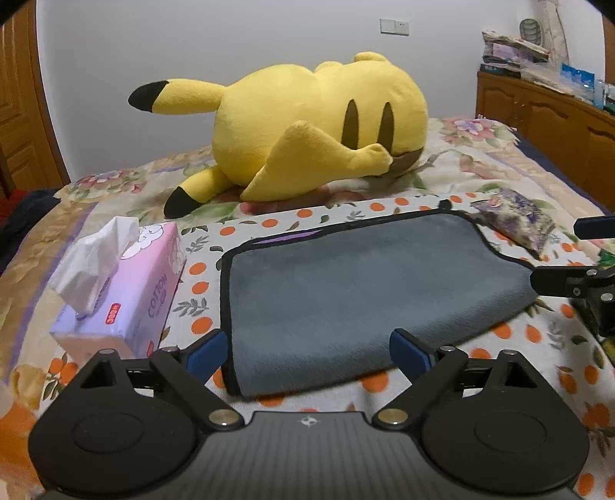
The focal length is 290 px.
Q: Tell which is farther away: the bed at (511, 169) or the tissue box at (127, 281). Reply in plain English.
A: The bed is more distant.
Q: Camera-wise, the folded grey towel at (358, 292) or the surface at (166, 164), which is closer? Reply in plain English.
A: The closer one is the folded grey towel at (358, 292).
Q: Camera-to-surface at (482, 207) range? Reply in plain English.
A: Somewhere near 33.9 cm.
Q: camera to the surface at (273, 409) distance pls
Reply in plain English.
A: About 18.2 cm from the camera.
